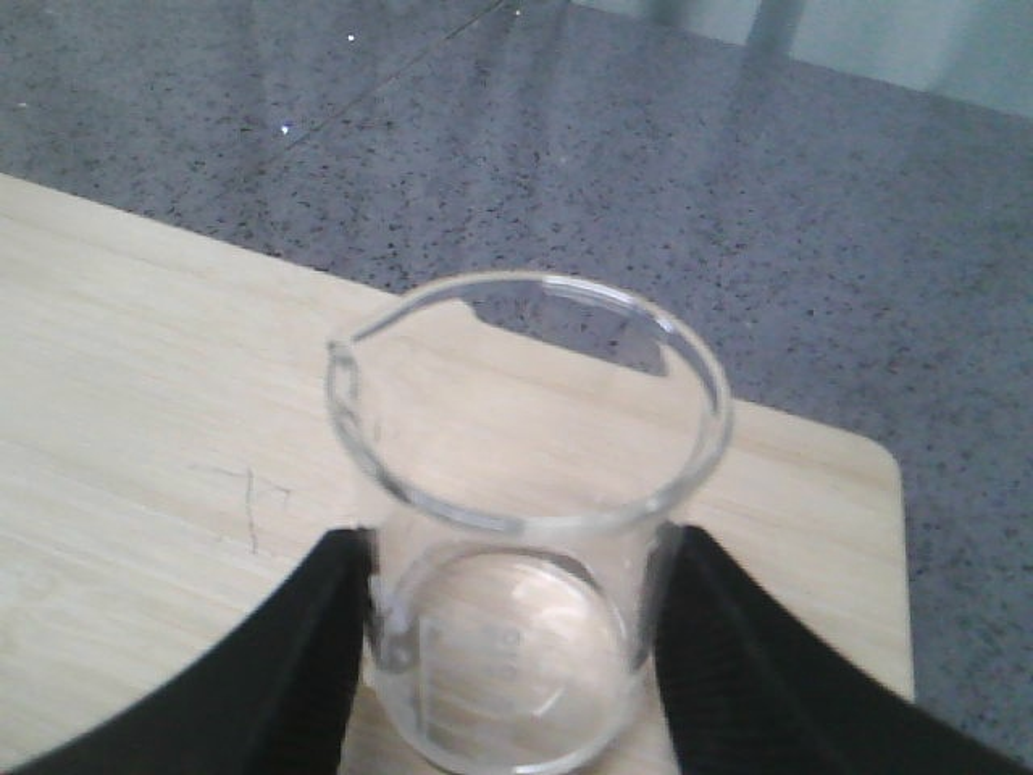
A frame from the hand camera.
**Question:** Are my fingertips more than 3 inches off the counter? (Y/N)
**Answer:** N.

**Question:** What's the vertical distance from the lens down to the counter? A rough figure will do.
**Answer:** ~6 inches.

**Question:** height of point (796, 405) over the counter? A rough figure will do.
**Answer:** ~0 inches.

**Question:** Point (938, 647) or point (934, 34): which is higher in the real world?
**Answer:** Point (934, 34).

